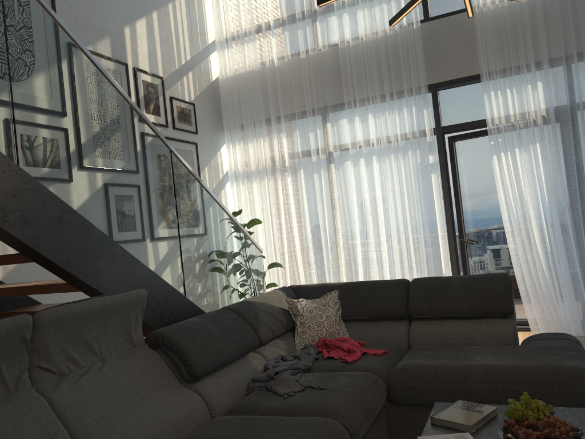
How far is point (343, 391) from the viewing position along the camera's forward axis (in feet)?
7.72

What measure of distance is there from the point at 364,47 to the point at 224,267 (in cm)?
290

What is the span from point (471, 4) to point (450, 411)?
5.53ft

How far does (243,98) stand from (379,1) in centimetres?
175

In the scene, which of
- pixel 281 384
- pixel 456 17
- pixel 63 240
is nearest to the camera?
pixel 63 240

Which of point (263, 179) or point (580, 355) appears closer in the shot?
point (580, 355)

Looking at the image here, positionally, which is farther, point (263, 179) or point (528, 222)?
point (263, 179)

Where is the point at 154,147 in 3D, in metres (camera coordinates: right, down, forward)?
(-0.80, -0.42, 2.95)

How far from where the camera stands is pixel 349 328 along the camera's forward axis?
3.49 m

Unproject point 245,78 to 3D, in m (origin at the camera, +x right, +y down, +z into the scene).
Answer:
(-0.52, -1.57, 5.66)

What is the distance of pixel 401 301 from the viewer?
3391mm

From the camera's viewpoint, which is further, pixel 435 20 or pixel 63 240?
pixel 435 20

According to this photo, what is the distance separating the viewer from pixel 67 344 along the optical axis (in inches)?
81.3

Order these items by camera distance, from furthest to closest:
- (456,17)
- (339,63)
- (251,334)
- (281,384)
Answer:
(339,63) > (456,17) > (251,334) > (281,384)

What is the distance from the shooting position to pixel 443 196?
5.06m

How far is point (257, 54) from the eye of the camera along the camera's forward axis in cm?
558

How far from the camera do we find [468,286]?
328 cm

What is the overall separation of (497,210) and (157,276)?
360cm

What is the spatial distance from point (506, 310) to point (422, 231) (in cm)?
189

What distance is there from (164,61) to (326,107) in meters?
1.73

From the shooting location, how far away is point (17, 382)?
186cm

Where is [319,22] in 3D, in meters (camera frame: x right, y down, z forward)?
(0.28, -2.08, 5.34)

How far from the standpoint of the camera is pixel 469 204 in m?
5.20
